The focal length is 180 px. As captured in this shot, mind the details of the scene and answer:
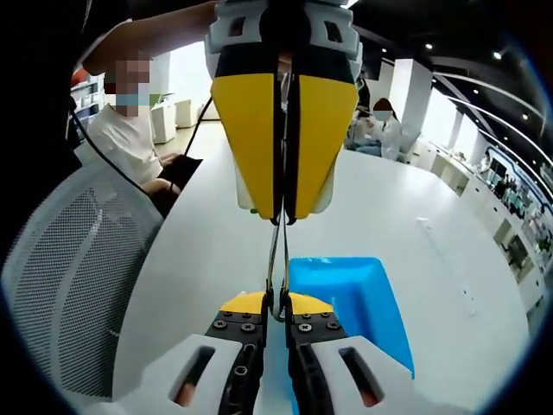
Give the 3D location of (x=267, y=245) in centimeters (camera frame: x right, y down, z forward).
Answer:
(-1.7, 5.1, 27.2)

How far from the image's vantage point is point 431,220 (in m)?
0.386

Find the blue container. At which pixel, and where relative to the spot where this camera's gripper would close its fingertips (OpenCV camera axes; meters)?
[346, 293], offset (0.085, 0.047, 0.088)

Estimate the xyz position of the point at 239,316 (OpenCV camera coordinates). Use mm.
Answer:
(-19, 51, 77)

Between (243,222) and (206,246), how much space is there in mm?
78

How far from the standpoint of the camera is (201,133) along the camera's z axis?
2.998 metres

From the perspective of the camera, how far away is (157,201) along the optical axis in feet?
1.993

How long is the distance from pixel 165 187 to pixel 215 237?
0.565 m

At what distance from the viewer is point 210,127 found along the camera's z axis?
3.358 meters

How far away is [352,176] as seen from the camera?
0.506 meters

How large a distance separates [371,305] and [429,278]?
16.6cm

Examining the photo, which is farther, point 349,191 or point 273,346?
point 349,191

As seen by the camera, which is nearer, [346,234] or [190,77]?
[346,234]

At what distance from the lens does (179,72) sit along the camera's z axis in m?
2.813

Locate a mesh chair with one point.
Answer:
(78, 258)

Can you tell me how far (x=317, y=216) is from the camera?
1.120 feet

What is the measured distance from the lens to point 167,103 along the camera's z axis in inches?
96.88

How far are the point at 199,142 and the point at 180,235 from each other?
282.9 centimetres

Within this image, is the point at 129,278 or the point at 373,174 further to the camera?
the point at 373,174
